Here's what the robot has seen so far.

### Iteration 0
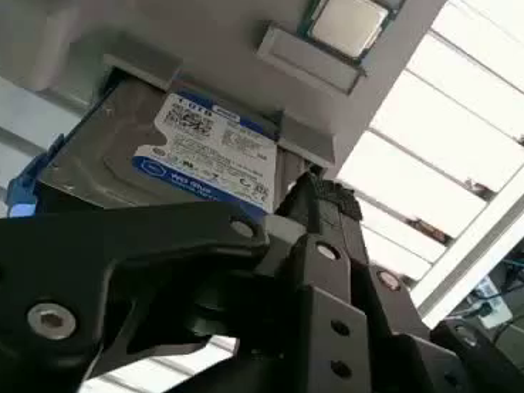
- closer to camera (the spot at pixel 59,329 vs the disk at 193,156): the spot at pixel 59,329

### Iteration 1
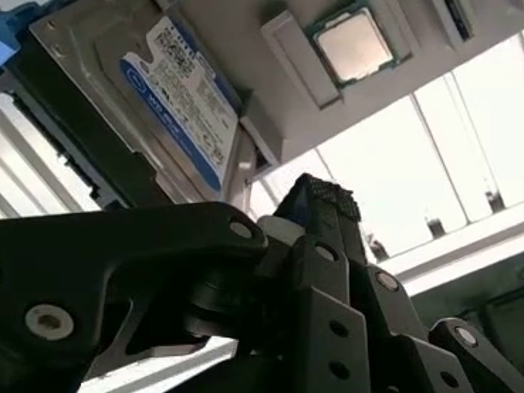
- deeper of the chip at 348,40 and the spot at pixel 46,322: the chip at 348,40
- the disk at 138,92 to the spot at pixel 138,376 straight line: 30.2 cm

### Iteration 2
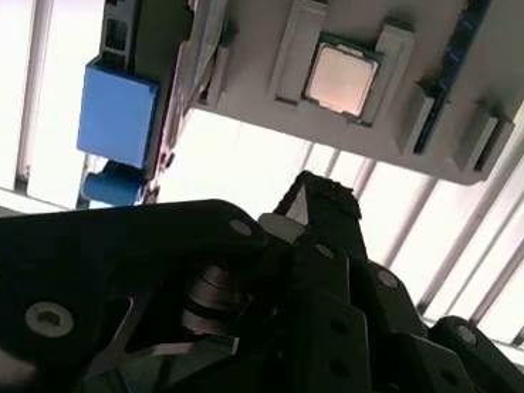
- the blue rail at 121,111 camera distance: 16.7 cm

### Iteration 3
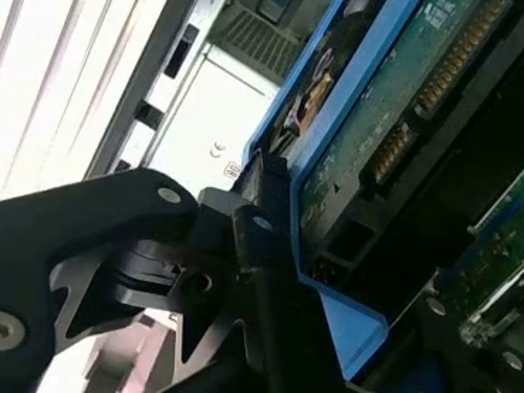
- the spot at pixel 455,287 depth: 44.0 cm

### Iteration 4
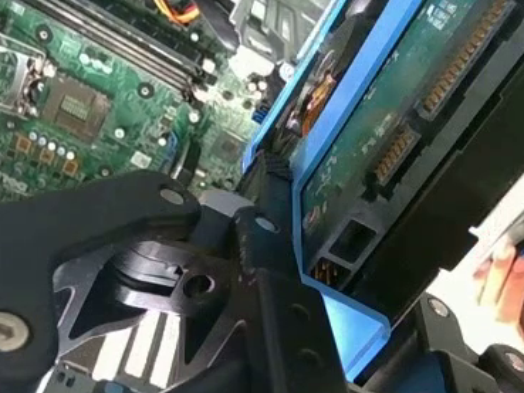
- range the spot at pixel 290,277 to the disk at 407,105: 4.4 cm
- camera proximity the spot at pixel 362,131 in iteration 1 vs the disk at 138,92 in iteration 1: the disk at 138,92 in iteration 1
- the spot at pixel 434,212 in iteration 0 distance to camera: 35.8 cm
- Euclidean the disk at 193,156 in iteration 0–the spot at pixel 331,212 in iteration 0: 10.5 cm
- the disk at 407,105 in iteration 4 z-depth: 11.5 cm
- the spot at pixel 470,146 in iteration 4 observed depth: 11.1 cm
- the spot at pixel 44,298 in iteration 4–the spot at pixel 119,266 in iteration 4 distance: 3.0 cm
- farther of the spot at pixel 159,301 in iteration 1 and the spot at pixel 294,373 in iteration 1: the spot at pixel 159,301 in iteration 1
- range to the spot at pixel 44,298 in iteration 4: 7.4 cm
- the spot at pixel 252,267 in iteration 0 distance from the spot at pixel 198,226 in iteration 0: 1.3 cm
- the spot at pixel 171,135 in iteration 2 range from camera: 18.9 cm
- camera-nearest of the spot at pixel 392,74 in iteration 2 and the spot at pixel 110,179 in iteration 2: the spot at pixel 110,179 in iteration 2
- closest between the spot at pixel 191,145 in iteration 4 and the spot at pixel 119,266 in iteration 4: the spot at pixel 119,266 in iteration 4
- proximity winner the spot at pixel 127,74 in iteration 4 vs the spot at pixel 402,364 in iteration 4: the spot at pixel 402,364 in iteration 4
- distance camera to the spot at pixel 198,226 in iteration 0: 10.6 cm
